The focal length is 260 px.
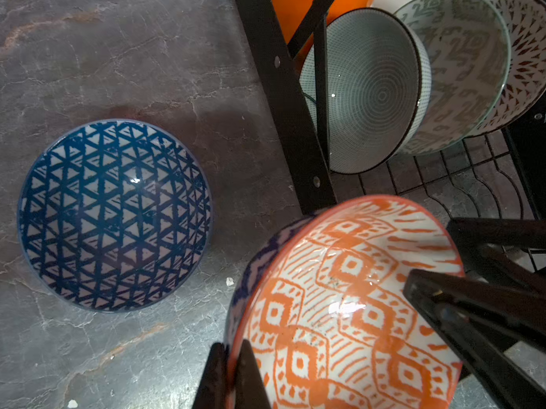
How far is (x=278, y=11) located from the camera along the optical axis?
0.236 metres

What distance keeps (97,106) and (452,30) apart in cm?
31.2

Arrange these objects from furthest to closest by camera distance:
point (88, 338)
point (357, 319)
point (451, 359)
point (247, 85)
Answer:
point (247, 85) → point (88, 338) → point (357, 319) → point (451, 359)

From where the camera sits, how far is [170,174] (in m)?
0.199

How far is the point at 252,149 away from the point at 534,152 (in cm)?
30.8

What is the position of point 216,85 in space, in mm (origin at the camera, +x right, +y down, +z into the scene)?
(-57, -109, 254)

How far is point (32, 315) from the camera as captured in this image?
0.556 feet

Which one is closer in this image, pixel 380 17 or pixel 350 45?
pixel 380 17

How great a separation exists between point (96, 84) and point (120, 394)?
241mm

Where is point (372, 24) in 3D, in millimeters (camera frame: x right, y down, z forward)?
(67, -117, 197)

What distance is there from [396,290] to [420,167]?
0.613 ft

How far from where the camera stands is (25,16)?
0.644 feet

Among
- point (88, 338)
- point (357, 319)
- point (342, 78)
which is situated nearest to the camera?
point (357, 319)

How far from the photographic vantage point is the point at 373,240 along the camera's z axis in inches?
5.52

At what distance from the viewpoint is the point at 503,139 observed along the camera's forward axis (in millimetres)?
355

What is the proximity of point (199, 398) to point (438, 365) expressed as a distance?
0.120 metres

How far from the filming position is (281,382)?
135 mm

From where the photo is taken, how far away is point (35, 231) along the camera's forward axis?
0.458 ft

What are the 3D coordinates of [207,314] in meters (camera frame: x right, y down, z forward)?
(-0.057, 0.088, 0.218)

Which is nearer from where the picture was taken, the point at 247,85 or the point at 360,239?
the point at 360,239

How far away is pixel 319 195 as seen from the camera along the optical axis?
20.9 centimetres

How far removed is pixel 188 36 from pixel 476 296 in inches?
11.07

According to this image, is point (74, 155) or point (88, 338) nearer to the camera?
point (74, 155)
